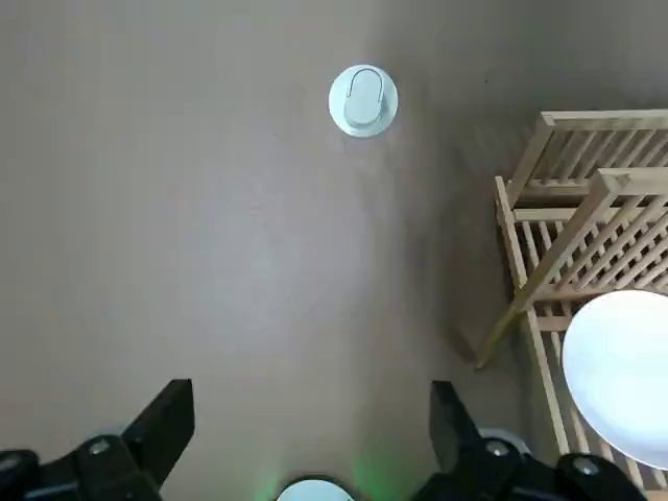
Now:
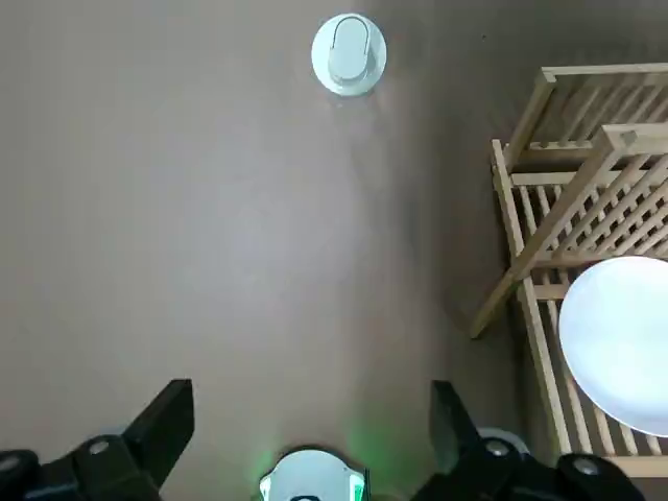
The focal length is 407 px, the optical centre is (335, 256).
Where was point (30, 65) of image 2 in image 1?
[62, 102]
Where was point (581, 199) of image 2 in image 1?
[582, 235]
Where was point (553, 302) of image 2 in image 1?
[557, 333]
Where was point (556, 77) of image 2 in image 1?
[555, 121]
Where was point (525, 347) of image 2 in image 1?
[530, 378]
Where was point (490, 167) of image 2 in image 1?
[493, 202]
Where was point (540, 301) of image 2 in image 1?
[543, 332]
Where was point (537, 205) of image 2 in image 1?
[539, 239]
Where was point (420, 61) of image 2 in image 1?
[426, 102]
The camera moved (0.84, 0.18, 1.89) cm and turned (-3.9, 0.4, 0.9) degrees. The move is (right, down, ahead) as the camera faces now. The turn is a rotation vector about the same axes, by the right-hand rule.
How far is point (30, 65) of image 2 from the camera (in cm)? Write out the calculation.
In image 1: (62, 102)
Lens distortion: small
Corrected for the turn = (62, 102) rotated by (3.9, -0.4, -0.9) degrees = (47, 73)
Disparity in x = 47 - 30 = 17 px
Pixels from centre = 47 - 335 = -288 px
Depth = (focal length × move right - pixels from centre × move ahead) / disparity = (407 × 0.84 - (-288) × 1.89) / 17 = (341.88 - (-544.32)) / 17 = 886.2 / 17 = 52.1 cm
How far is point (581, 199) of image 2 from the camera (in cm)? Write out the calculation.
In image 1: (582, 235)
Lens distortion: small
Corrected for the turn = (582, 235) rotated by (3.9, -0.4, -0.9) degrees = (579, 203)
Disparity in y = 203 - 199 = 4 px, too small to triangulate
Depth by eye ≈ 33.3 cm
